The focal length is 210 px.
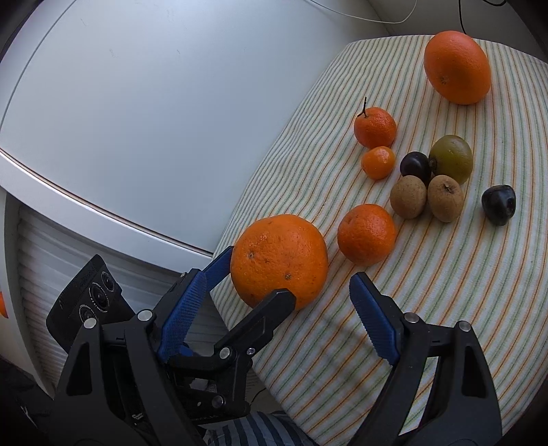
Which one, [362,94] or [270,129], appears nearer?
[362,94]

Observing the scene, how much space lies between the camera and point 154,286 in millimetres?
296

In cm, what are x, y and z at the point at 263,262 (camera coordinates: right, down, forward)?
(-0.7, 2.8, 13.0)

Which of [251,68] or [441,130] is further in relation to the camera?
[251,68]

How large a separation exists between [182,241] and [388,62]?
0.358 metres

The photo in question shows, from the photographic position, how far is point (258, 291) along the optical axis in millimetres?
129

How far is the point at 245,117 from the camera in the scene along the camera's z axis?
25.0 centimetres

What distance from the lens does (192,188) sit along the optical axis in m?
0.251

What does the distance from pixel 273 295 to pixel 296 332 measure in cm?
6.6

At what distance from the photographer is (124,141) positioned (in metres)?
0.184

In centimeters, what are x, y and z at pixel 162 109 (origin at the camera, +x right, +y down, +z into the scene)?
(-12.9, -12.2, 19.4)

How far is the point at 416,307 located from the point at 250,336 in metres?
0.095

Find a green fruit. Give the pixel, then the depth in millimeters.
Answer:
(451, 163), 90 millimeters

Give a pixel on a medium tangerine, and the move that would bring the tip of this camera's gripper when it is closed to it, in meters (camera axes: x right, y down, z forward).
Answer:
[366,234], offset (0.050, -0.027, -0.019)

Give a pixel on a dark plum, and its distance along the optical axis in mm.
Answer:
(415, 166), 113 mm

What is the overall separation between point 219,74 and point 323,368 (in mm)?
311

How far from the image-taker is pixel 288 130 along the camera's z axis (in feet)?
0.902

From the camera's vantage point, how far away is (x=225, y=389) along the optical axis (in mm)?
72

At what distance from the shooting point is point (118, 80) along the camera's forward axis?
0.490ft

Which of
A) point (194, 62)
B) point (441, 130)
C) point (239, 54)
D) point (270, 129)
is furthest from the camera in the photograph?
point (270, 129)
